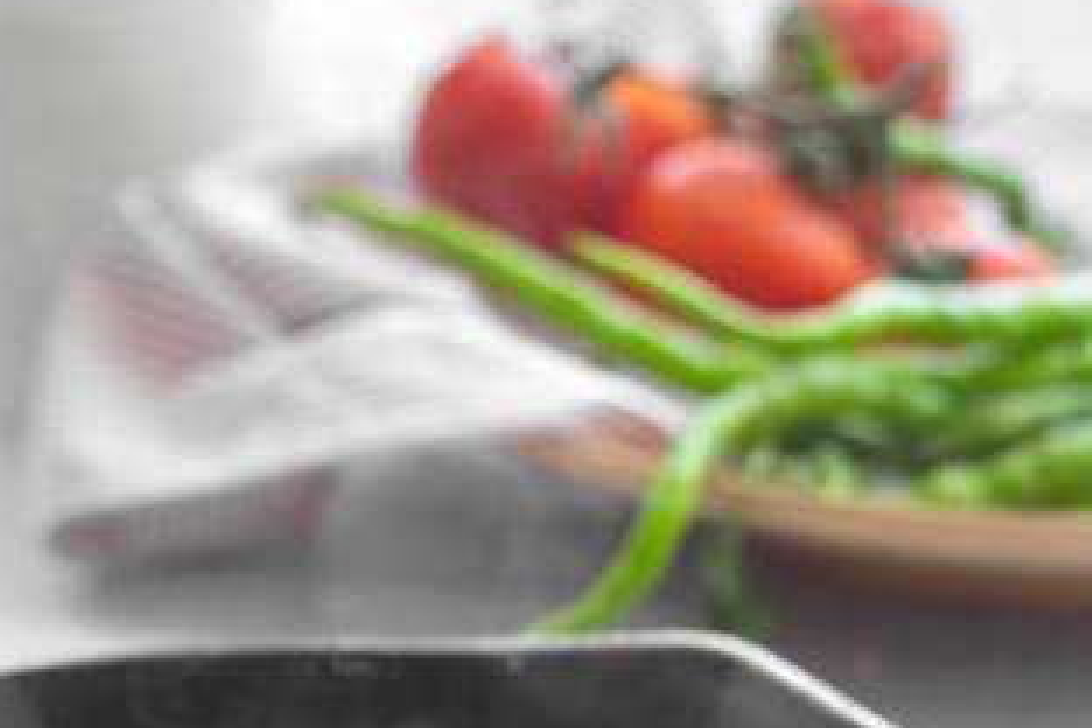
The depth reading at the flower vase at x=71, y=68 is 1.37 metres.
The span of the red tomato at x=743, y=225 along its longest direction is 0.06 metres.
